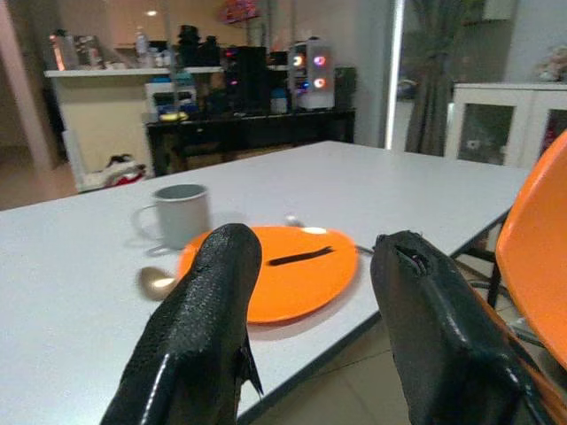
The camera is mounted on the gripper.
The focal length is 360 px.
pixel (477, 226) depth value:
54.7 centimetres
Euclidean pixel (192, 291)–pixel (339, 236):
43.8 centimetres
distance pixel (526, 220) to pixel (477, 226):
38.7 centimetres
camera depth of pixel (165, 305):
6.8 centimetres
